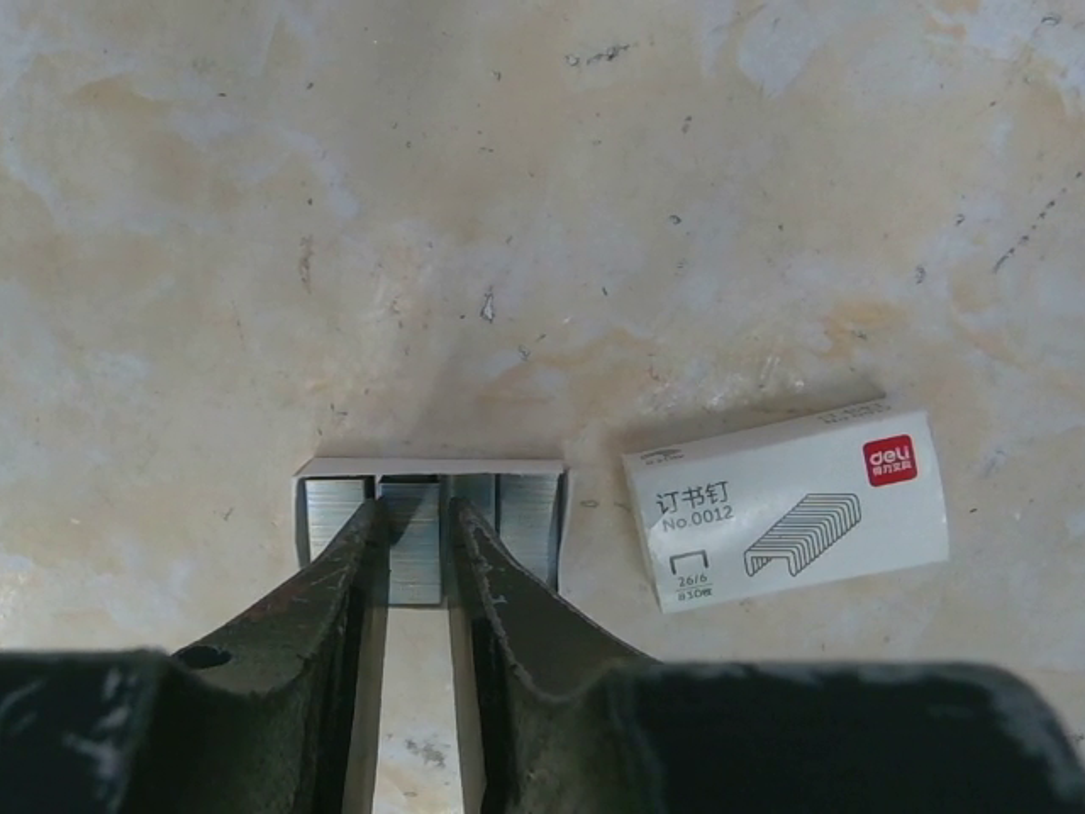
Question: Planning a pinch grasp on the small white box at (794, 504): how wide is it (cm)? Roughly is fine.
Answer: 3 centimeters

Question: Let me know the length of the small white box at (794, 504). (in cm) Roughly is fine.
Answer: 5 centimeters

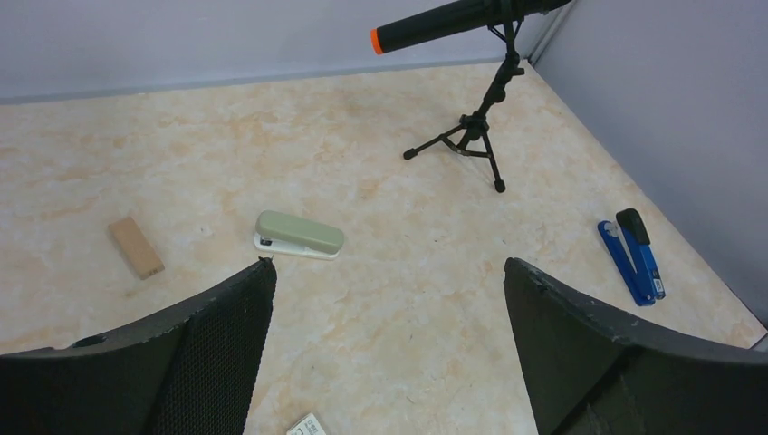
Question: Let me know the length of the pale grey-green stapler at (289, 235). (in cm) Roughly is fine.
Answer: 10 centimeters

